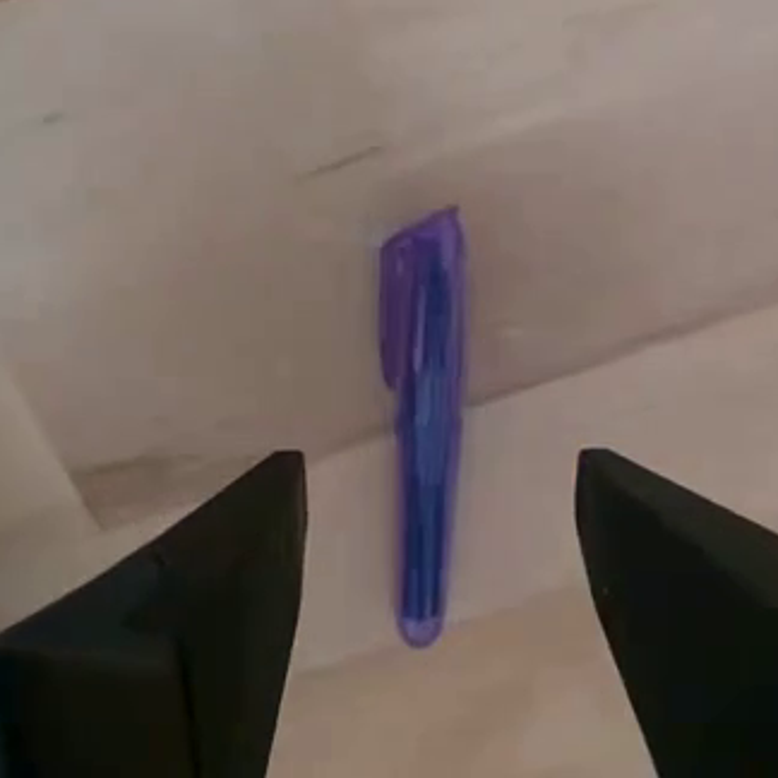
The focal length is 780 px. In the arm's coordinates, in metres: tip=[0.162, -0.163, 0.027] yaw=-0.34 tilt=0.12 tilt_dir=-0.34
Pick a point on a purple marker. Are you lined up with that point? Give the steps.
Purple marker: at (421, 253)
Spot straight below the gripper: (409, 398)
Offset right in the image ≈ 0.001 m
Offset up in the image ≈ 0.026 m
Image right, in the arm's axes = (cos(yaw), sin(yaw)) = (cos(-0.34), sin(-0.34)) = (0.943, -0.333)
Image up, in the arm's axes = (-sin(yaw), cos(yaw)) = (0.333, 0.943)
Move = offset right * image right + offset up * image up = 0.001 * (0.943, -0.333) + 0.026 * (0.333, 0.943) = (0.010, 0.024) m
Goal = tip + move = (0.162, -0.163) + (0.010, 0.024) = (0.172, -0.139) m
Length of the move = sqrt(0.010^2 + 0.024^2) = 0.026 m
Lined up (within 0.02 m)? 0.026 >= 0.02, so no
